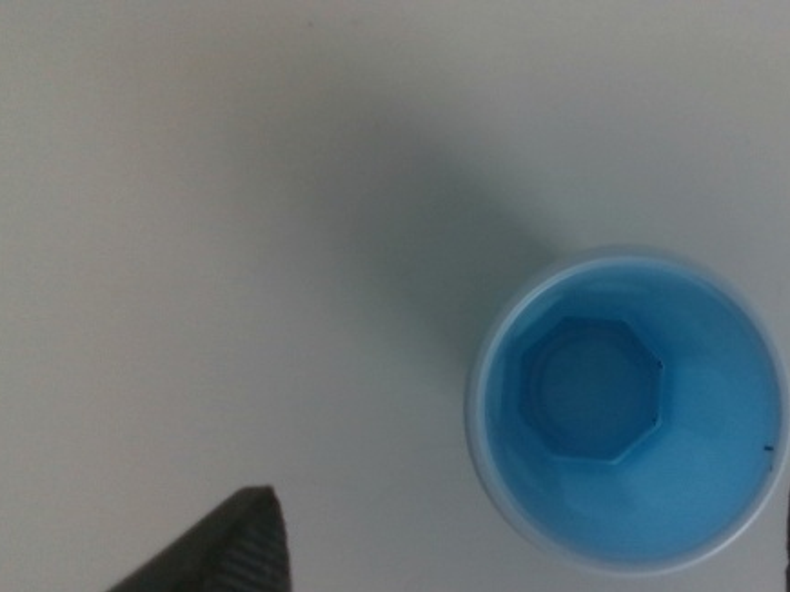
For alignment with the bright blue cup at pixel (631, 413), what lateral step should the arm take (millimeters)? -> Right 32mm.
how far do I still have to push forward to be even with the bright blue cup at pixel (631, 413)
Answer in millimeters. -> Approx. 131mm.
